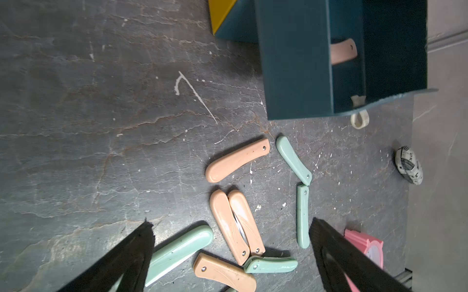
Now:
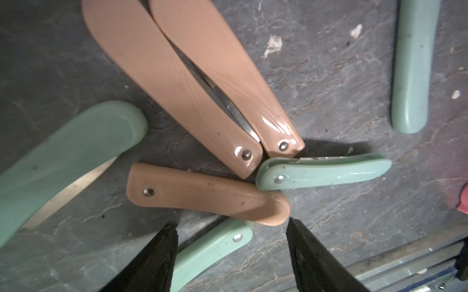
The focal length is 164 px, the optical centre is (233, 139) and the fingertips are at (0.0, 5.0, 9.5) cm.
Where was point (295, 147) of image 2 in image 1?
[261, 251]
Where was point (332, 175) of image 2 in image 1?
[275, 267]
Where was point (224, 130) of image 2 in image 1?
[238, 241]
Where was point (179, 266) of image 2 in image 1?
out of view
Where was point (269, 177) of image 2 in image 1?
[251, 265]
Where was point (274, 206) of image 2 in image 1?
[250, 283]
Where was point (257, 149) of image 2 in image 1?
[248, 251]
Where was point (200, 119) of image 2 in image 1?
[232, 236]
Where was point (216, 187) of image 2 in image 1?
[229, 269]
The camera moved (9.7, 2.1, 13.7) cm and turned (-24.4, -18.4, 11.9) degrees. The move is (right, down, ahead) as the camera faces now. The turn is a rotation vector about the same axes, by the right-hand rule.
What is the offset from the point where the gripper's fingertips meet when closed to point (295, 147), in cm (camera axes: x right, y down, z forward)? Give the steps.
Match in image 1: (261, 251)
Lens distortion: small
Corrected for the turn = (261, 251) rotated by (24.4, 18.4, -11.9) degrees = (326, 162)
Parallax in x = 326 - 295 = 31 px
Pixels from centre = 326 - 233 = 93 px
Depth = (focal length * move right - pixels from centre * move ahead) / parallax = (164 * 9.7 - 93 * 13.7) / 31 = (1590.8 - 1274.1) / 31 = 316.7 / 31 = 10.2 cm
Right of the camera = (x - centre x) * depth / focal length = (295 - 233) * 10.2 / 164 = 3.9 cm
Down from the camera = (y - centre y) * depth / focal length = (147 - 139) * 10.2 / 164 = 0.5 cm
From the fingertips = (right, down, depth) - fingertips = (3.9, 0.5, 10.2) - (0.0, 5.0, 9.5) = (3.9, -4.5, 0.7) cm
Is that point where the fingertips would close? no
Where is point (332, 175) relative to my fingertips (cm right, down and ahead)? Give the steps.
Match in image 1: (275, 267)
Lens distortion: small
Corrected for the turn = (275, 267) rotated by (24.4, 18.4, -11.9) degrees = (342, 174)
Parallax in x = 342 - 332 = 10 px
Pixels from centre = 342 - 233 = 109 px
Depth = (focal length * move right - pixels from centre * move ahead) / parallax = (164 * 9.7 - 109 * 13.7) / 10 = (1590.8 - 1493.3) / 10 = 97.5 / 10 = 9.8 cm
Right of the camera: about 6.0 cm
Down from the camera: about 2.0 cm
From the fingertips = (right, down, depth) - fingertips = (6.0, 2.0, 9.8) - (0.0, 5.0, 9.5) = (6.0, -3.0, 0.3) cm
Is that point where the fingertips would close? no
